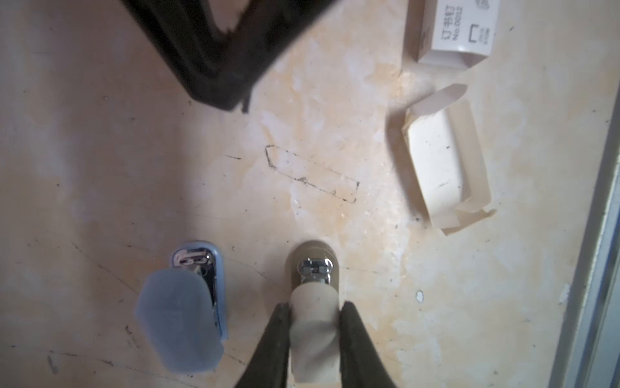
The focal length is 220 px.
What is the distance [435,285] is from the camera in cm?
14.1

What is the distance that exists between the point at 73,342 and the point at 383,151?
0.213m

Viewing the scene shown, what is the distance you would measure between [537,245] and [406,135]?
0.382 ft

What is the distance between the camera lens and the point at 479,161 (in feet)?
0.391

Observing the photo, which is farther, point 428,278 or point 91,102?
point 428,278

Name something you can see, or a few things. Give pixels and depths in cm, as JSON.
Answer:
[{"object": "grey-beige stapler", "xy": [311, 268], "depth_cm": 11.8}, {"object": "light-blue stapler", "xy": [182, 319], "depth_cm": 9.3}, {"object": "white printed sleeve", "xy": [456, 30], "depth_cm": 9.9}, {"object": "white card tray", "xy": [442, 161], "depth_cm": 12.6}]

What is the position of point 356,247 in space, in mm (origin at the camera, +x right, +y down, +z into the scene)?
(26, 32, 133)

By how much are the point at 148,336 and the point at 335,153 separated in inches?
4.68

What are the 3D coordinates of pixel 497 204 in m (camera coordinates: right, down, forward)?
(0.112, 0.008, 0.134)

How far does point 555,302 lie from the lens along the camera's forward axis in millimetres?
150

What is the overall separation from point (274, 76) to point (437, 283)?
152mm

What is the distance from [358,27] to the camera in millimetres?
112

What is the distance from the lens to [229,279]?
131 millimetres

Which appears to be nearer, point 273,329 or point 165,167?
point 273,329

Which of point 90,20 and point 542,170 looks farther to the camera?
point 542,170

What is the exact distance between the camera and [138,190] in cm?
11.9

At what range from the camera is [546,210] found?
5.40 inches

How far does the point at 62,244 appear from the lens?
121 mm
